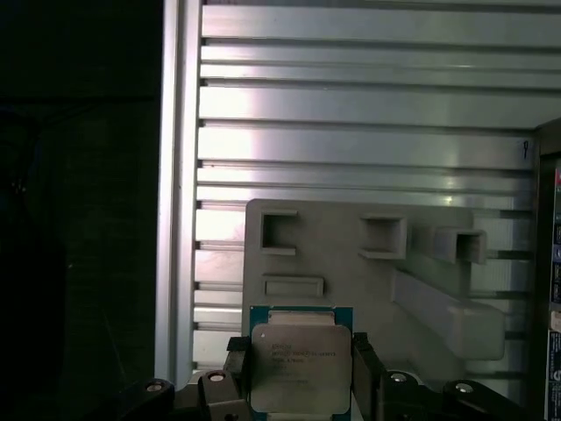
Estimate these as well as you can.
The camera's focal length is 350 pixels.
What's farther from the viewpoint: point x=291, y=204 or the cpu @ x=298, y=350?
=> point x=291, y=204
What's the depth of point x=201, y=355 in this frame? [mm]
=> around 343 millimeters
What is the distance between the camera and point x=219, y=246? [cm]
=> around 34.3 centimeters
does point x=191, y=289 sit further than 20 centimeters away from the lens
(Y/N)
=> Y
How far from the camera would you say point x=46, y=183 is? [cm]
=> around 119.3 centimeters
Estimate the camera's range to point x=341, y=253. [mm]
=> around 333 millimeters
